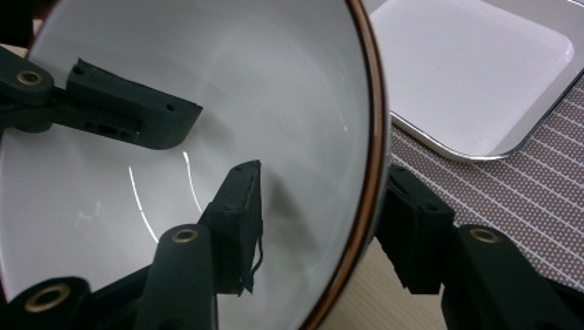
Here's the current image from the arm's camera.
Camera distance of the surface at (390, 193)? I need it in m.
I'd estimate 0.082 metres.
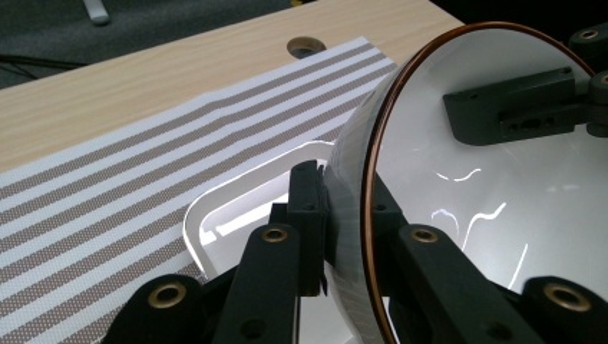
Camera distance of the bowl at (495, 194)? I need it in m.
I'd estimate 0.139 metres.
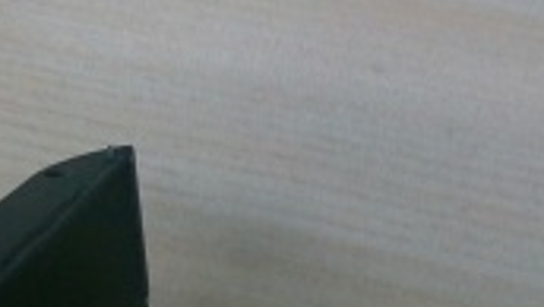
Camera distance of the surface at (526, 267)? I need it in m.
I'd estimate 0.106 metres.
